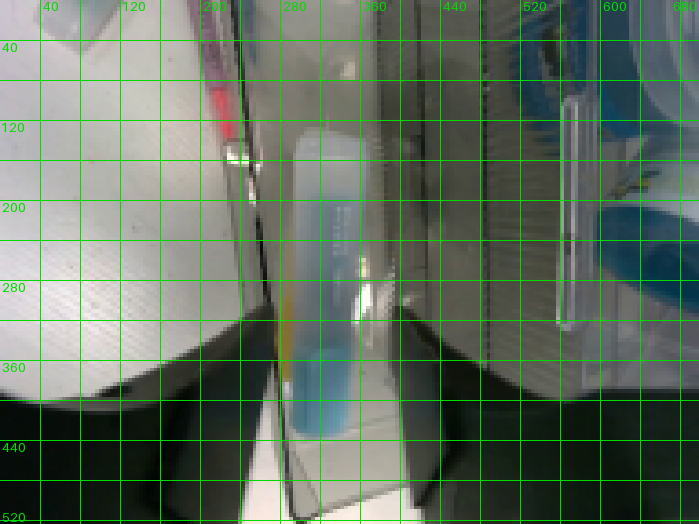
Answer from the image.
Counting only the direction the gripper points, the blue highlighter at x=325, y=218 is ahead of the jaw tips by 4.3 cm.
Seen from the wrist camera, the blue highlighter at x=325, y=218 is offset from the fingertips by 0.4 cm to the left.
